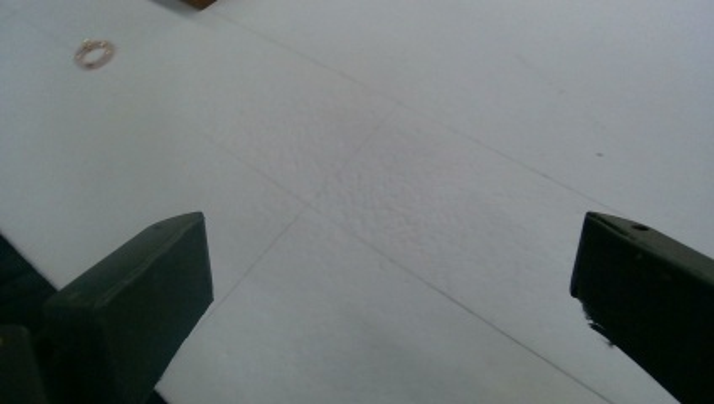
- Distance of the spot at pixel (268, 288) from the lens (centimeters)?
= 17.8
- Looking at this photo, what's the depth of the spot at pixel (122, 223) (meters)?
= 0.199
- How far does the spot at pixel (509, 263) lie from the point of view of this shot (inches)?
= 7.2
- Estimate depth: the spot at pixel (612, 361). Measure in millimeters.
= 160
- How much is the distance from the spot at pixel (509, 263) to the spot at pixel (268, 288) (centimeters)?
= 12.0
